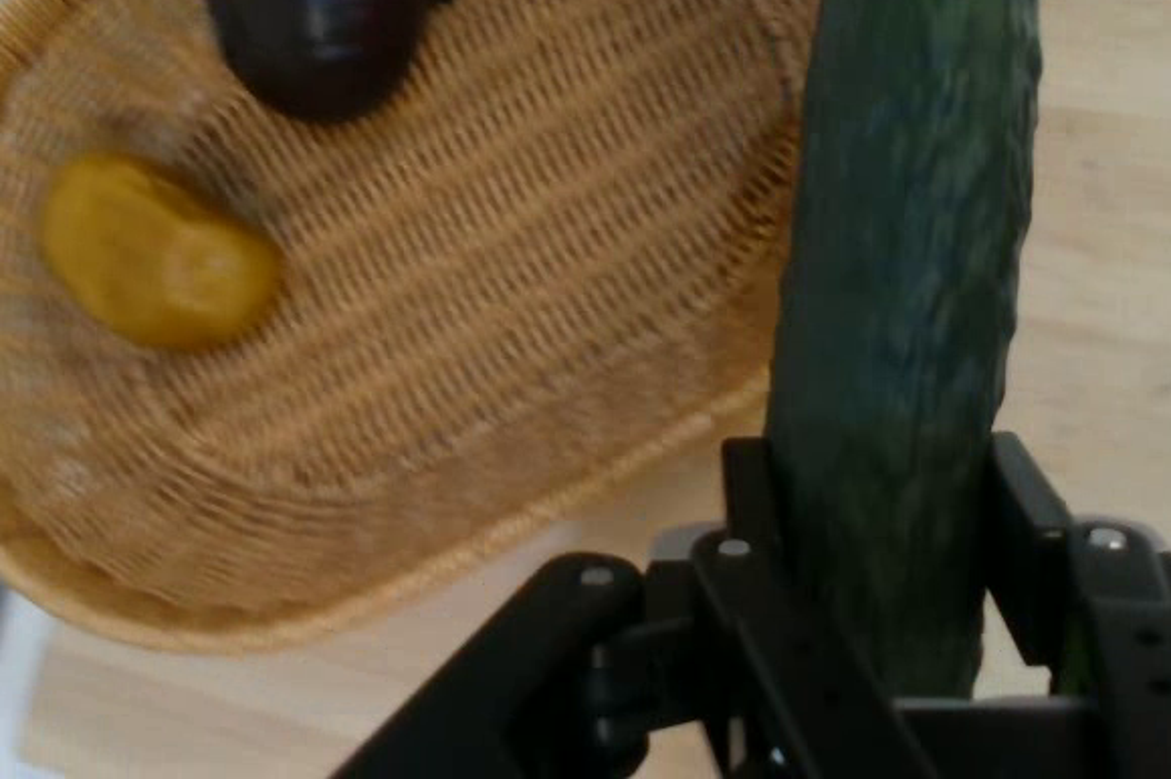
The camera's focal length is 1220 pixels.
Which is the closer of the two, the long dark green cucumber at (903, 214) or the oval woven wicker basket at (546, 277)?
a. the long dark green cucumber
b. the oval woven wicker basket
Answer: a. the long dark green cucumber
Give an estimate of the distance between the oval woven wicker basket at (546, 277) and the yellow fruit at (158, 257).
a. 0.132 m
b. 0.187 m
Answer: a. 0.132 m
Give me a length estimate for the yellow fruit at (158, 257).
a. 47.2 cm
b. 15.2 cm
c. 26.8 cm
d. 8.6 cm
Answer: d. 8.6 cm
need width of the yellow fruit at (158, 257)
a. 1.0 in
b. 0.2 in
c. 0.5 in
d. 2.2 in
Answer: d. 2.2 in
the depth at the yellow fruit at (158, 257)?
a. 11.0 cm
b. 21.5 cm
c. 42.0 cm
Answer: c. 42.0 cm
